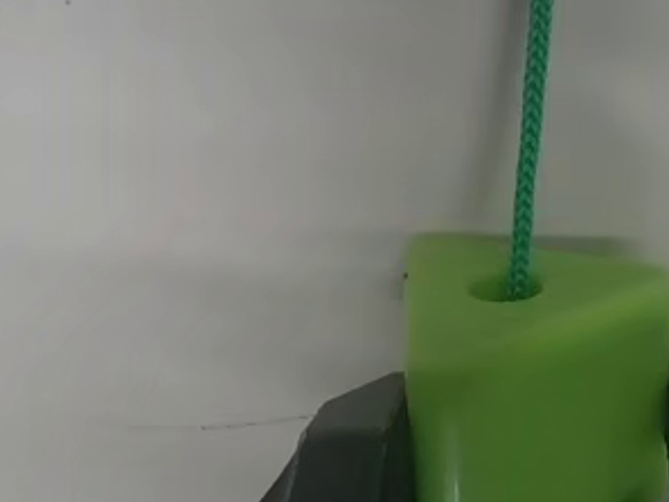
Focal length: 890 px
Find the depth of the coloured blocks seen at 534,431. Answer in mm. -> 85
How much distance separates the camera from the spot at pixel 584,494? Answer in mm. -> 90
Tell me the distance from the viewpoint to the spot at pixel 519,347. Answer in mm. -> 82
